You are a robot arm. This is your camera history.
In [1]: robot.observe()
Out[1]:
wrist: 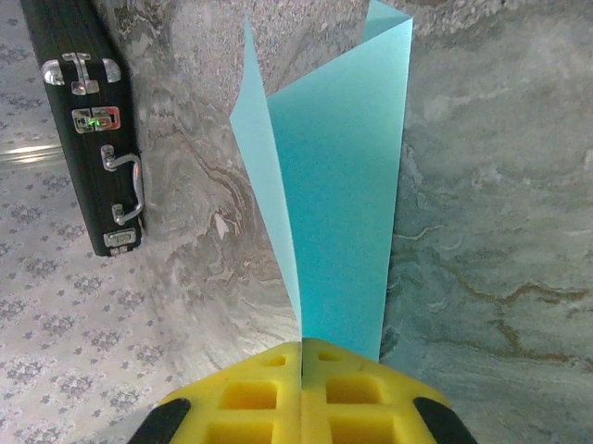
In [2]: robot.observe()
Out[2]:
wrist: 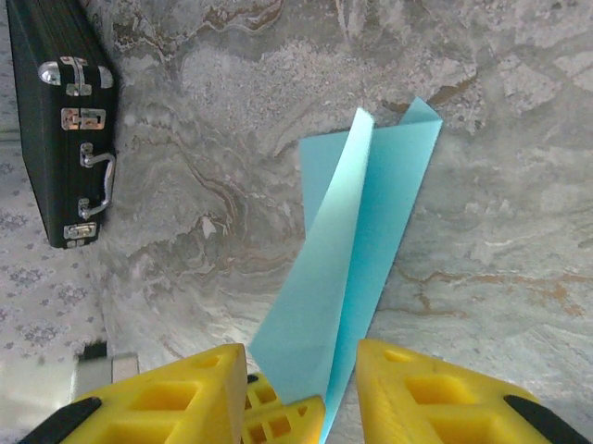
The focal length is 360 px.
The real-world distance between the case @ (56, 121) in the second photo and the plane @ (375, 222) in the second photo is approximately 36.4 centimetres.
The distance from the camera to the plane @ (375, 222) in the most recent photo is 17.0 centimetres.
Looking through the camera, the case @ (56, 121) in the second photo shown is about 37.0 centimetres away.
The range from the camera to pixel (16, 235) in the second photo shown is 69.2 centimetres.
